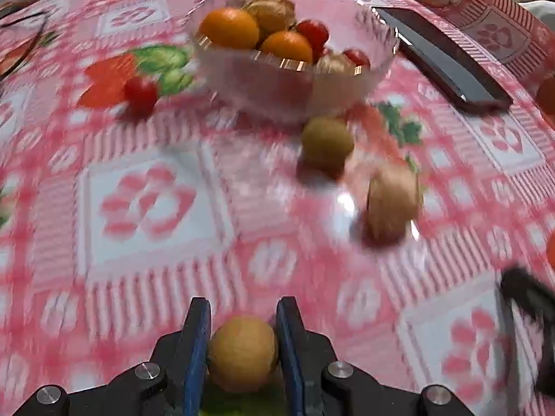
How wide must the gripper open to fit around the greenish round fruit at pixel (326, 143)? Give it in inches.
About 1.0 in.

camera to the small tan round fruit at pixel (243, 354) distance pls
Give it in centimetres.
About 9.3 cm.

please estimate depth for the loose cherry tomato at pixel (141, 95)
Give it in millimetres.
About 178 mm.

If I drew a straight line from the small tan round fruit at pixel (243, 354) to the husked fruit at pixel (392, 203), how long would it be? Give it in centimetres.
About 9.0 cm.

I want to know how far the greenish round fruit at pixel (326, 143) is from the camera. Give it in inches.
About 5.9 in.

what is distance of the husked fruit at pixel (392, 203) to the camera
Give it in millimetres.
About 133 mm.

